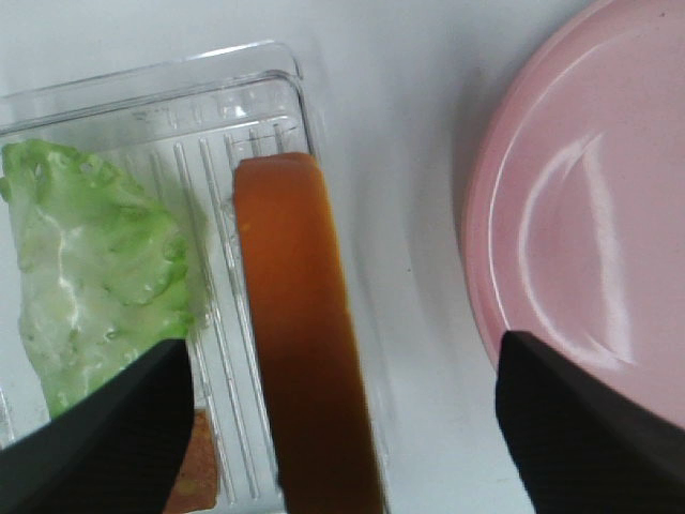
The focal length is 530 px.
[request] Measure the bread slice at (305, 353) to the bacon strip at (198, 478), straight line. In centimetres, please.
[reply] 17.2
[request] I want to know how far the bacon strip at (198, 478) is from the camera. In centimetres, please.
[reply] 23.3
[request] Tell me how far into the scene the point at (344, 354) sits, measured from the camera. In centimetres, please.
[reply] 9.5
[request] the camera and the point at (201, 338) less than 10 cm apart?
[reply] no
[request] Along the viewing direction, how far away is the bread slice at (305, 353) in centimetres?
[reply] 9.4
[request] Could you estimate how far the point at (400, 84) is from the camera in centimetres?
[reply] 22.7
